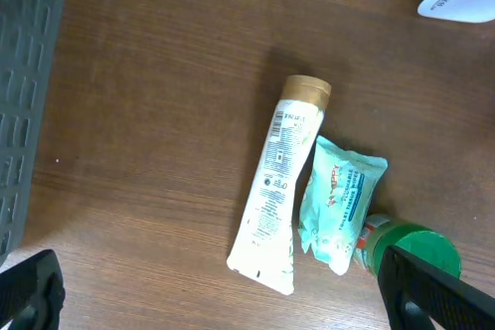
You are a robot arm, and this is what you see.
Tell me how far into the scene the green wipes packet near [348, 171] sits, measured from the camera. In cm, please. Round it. 32 cm.
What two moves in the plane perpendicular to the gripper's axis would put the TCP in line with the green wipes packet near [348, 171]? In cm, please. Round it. Right by 13 cm / down by 9 cm.
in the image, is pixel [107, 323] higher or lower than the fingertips Lower.
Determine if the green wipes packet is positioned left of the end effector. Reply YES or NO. NO.
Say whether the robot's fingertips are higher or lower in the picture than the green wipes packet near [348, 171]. Lower.
